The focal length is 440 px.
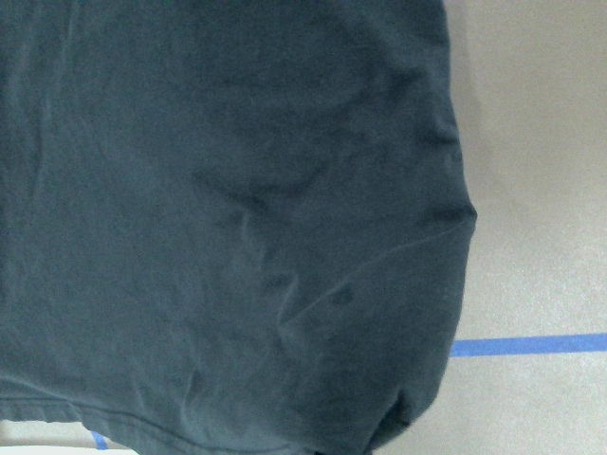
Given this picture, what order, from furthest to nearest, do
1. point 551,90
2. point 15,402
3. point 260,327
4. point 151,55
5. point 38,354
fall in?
point 15,402
point 38,354
point 260,327
point 151,55
point 551,90

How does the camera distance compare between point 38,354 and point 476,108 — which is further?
point 38,354

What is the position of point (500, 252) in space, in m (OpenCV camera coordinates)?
(0.094, 0.013, 0.212)

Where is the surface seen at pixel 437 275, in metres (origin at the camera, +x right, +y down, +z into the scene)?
(0.063, 0.023, 0.207)

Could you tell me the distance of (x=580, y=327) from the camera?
213 mm

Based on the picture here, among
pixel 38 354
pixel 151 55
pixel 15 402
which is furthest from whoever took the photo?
pixel 15 402

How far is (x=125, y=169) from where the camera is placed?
24.8cm

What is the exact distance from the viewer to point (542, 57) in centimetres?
18.3

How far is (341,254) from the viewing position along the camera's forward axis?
0.220 m

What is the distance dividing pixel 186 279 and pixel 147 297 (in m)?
0.033

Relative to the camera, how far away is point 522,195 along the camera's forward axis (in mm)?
201

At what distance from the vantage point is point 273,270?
0.235 meters

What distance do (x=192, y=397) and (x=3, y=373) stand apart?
0.554ft

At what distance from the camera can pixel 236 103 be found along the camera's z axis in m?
0.217

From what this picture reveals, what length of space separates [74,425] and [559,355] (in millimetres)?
342

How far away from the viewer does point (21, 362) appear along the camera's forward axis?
0.324m

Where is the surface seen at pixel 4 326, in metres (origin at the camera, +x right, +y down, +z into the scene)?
(-0.220, 0.074, 0.320)

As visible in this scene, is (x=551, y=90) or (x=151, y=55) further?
(x=151, y=55)

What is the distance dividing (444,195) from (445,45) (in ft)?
0.215

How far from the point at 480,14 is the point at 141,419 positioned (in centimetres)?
31.6

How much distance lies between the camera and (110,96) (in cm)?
23.8

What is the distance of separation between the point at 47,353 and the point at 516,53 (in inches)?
13.57

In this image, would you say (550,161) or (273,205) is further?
(273,205)
